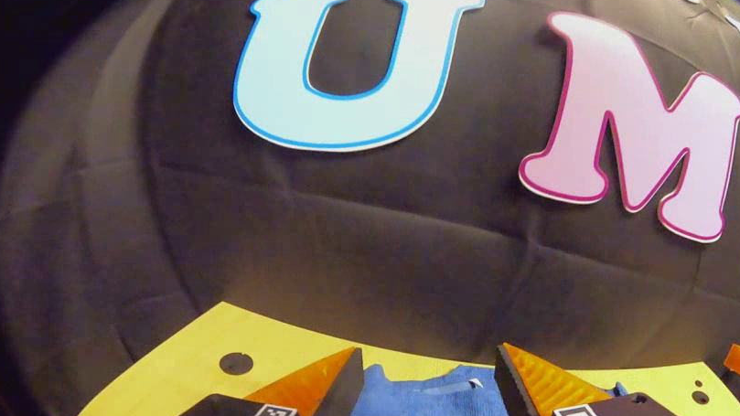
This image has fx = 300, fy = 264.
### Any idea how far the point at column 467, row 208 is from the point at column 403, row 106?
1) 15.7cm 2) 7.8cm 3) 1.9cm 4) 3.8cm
1

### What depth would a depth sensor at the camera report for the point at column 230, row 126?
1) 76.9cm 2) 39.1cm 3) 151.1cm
2

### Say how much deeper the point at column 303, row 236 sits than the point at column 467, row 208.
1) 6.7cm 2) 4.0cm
1

